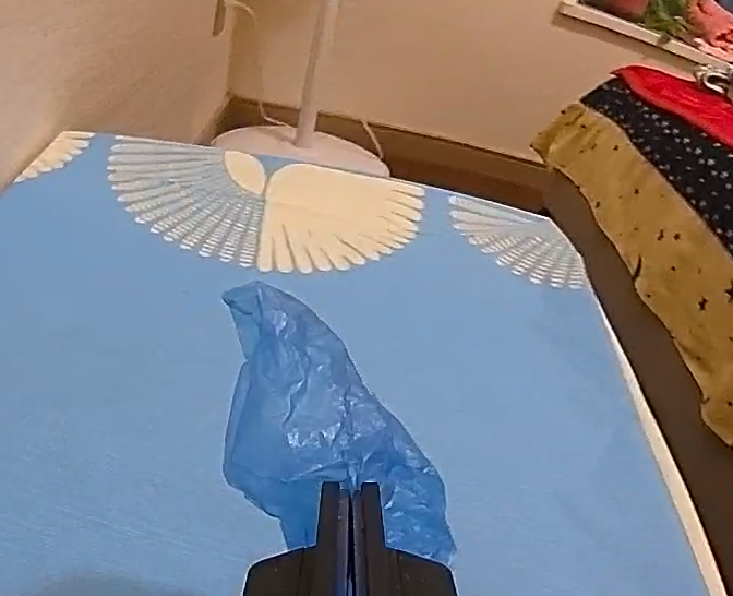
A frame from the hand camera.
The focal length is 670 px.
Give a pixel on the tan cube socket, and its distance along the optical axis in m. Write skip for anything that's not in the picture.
skip
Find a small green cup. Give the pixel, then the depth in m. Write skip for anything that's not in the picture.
skip
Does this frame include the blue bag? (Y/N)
Y
